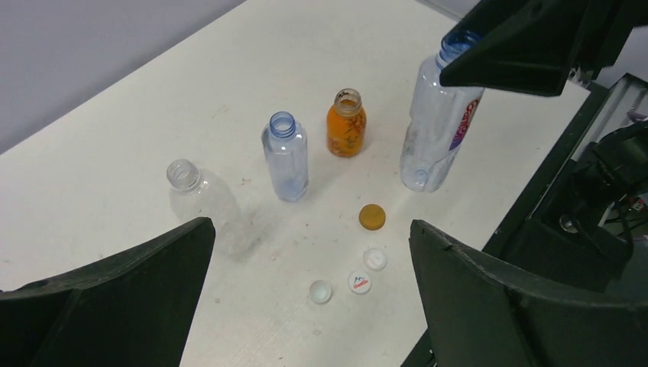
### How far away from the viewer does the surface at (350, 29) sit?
71.2 cm

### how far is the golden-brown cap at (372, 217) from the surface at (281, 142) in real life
20.1 cm

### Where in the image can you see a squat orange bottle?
(346, 123)

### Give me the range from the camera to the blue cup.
no blue cup in view

